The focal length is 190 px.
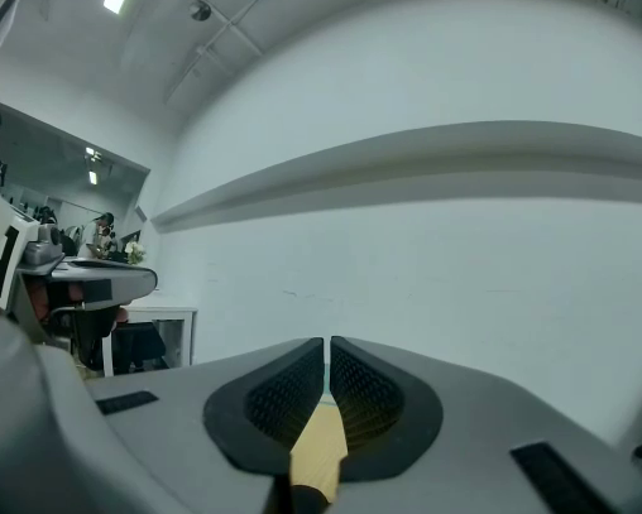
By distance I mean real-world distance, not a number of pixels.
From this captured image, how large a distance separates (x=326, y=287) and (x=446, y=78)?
841 millimetres

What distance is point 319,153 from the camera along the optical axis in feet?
1.996

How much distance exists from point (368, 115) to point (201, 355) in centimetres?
157.4

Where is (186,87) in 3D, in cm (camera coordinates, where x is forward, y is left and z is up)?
(162.2, 177.8, 213.8)

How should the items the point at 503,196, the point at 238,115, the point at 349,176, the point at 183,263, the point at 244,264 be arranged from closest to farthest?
the point at 503,196
the point at 349,176
the point at 244,264
the point at 238,115
the point at 183,263

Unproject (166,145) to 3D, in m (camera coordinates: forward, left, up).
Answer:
(1.965, 2.161, 1.484)

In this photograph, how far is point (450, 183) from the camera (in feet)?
1.642

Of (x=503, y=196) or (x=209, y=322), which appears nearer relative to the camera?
(x=503, y=196)

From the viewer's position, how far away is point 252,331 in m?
0.852

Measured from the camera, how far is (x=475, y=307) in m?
0.430

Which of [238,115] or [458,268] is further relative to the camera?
[238,115]

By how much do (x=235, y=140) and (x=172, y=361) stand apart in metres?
1.701

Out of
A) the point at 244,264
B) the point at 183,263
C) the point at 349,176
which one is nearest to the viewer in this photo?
the point at 349,176

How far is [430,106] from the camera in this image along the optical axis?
1.374 feet

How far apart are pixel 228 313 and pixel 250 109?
123.7 cm

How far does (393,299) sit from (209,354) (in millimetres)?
1139

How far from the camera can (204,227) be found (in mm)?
1270

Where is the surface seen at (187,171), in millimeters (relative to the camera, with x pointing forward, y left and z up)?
(1355, 1152, 715)

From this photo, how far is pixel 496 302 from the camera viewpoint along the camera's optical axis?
1.318ft

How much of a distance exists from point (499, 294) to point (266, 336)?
33.96 inches

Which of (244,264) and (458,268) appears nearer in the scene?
(458,268)

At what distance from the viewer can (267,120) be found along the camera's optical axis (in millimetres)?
824

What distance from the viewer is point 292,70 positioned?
0.836 metres
